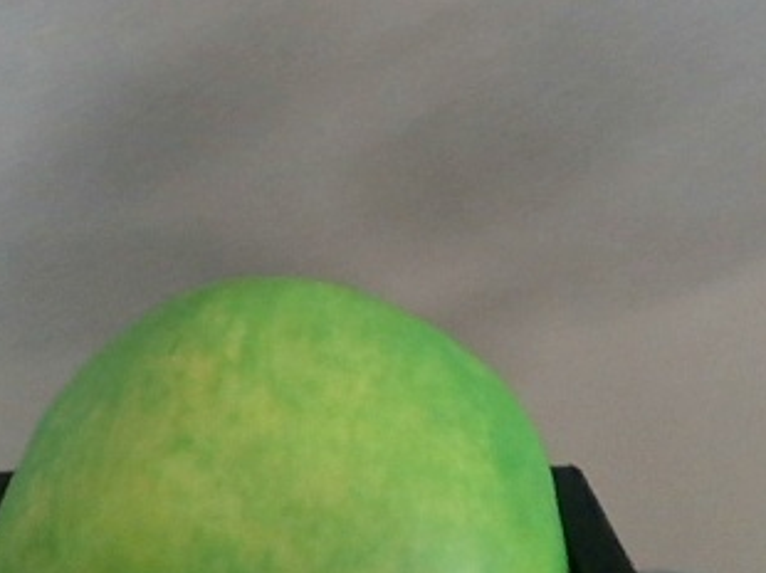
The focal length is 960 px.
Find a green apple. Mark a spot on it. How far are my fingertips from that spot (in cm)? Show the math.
Where the fingertips would meet: pixel (283, 495), depth ≈ 16.4 cm
Green apple: pixel (277, 524), depth ≈ 10.3 cm
Ahead = object depth - fingertip depth = 10.3 - 16.4 = -6.1 cm
Right of the fingertips ≈ 0.3 cm
Down from the fingertips ≈ -1.9 cm
Distance = sqrt(ahead^2 + right^2 + down^2) = sqrt((-6.1)^2 + 0.3^2 + (-1.9)^2) = 6.4 cm
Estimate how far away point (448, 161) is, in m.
0.224
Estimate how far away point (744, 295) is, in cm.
23.5
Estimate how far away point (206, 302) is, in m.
0.129
